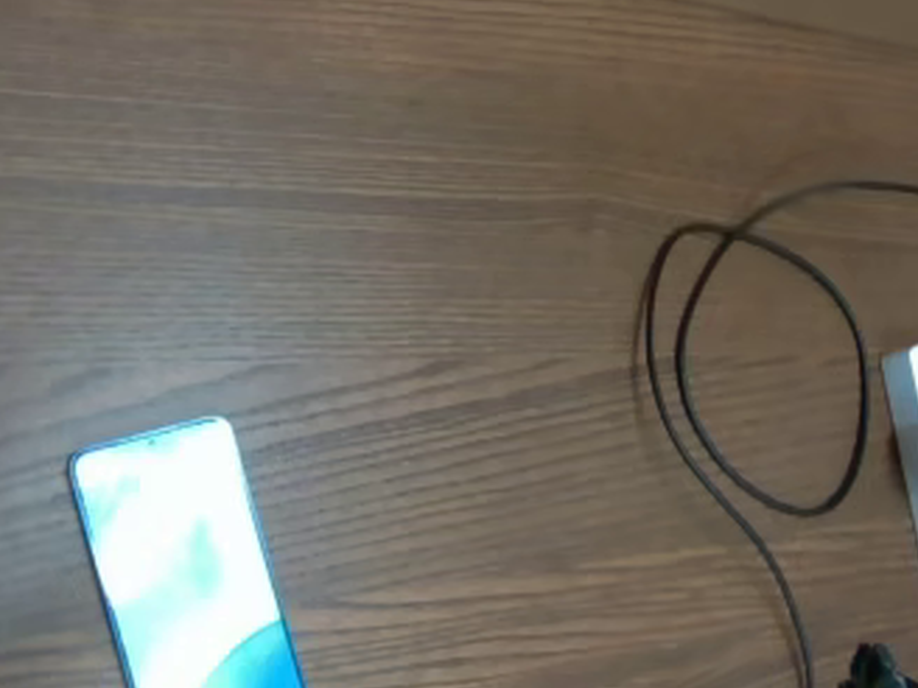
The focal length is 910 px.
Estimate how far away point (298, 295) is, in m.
0.475
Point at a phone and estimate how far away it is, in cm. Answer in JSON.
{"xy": [169, 513], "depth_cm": 41.8}
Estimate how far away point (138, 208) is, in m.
0.446
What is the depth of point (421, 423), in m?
0.491
